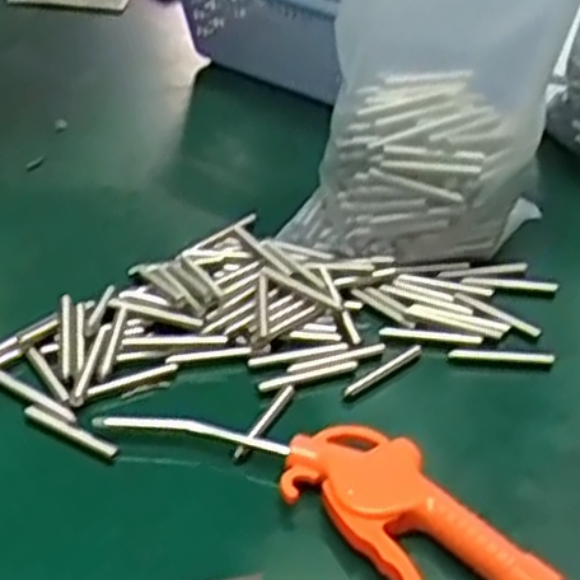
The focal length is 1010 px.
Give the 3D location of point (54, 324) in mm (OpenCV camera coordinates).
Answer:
(-134, 20, 570)

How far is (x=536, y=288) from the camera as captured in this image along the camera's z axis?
0.63m

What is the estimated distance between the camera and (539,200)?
749mm

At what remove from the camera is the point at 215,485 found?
0.51 meters

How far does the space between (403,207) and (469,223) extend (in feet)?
0.14

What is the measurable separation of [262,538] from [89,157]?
39.0cm

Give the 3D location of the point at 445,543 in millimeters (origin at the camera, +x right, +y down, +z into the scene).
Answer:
(72, 117, 456)

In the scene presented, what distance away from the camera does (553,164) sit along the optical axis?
756 millimetres

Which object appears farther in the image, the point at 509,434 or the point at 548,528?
the point at 509,434

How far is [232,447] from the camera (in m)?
0.51

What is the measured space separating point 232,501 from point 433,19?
0.32m

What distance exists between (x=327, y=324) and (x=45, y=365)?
0.16m

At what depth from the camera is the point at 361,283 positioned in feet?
2.04

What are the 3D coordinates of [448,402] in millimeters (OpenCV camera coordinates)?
(88, 63, 558)

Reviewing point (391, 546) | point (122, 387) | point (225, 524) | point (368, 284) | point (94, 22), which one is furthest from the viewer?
point (94, 22)

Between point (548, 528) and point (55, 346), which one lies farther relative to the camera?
point (55, 346)

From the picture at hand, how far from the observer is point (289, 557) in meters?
0.47

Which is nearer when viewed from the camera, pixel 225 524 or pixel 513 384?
pixel 225 524

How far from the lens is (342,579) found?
45.8 cm

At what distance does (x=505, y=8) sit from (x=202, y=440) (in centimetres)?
29.5

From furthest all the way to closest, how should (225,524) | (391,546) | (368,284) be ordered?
(368,284) → (225,524) → (391,546)

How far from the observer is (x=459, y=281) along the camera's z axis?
0.63 metres

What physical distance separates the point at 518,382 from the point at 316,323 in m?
0.12
